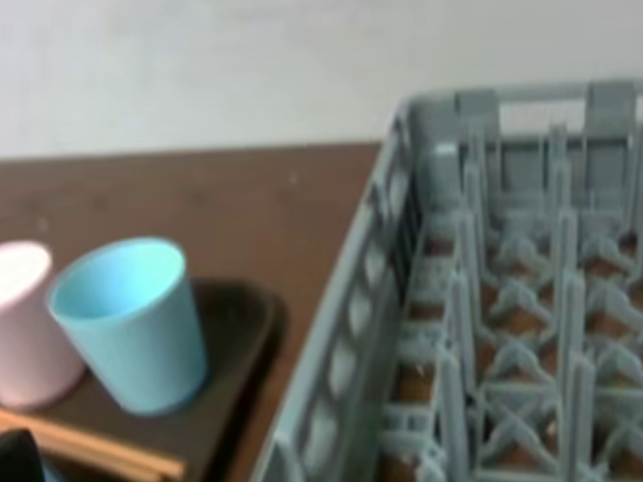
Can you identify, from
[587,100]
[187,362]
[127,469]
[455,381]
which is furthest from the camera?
[587,100]

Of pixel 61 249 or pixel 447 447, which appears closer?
pixel 447 447

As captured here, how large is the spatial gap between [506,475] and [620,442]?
57 mm

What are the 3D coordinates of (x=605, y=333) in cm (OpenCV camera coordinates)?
(16.7, 5.4, 35.9)

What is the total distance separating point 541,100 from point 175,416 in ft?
1.061

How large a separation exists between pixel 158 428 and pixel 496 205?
0.286m

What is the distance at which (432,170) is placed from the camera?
48.4 centimetres

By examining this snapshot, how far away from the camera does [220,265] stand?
0.512 metres

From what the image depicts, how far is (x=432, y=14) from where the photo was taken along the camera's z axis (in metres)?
0.568

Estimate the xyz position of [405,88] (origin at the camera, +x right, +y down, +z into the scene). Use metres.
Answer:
(0.082, -0.148, 0.611)

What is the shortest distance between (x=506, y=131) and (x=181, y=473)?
31.9 centimetres

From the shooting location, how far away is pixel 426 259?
0.446 meters

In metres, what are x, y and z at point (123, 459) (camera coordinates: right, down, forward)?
(-0.108, 0.120, 0.351)

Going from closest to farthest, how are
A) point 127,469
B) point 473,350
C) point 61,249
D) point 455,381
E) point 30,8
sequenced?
point 455,381 → point 473,350 → point 127,469 → point 61,249 → point 30,8

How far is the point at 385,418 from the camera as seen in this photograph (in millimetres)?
332

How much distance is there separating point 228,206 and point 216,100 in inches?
5.75

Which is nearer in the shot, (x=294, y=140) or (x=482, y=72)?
(x=482, y=72)

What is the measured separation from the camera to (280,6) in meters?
0.600

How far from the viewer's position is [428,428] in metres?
0.317

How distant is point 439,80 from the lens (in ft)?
1.964

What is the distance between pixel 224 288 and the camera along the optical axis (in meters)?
0.466

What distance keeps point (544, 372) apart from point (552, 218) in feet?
0.494

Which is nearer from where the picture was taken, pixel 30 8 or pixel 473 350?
pixel 473 350
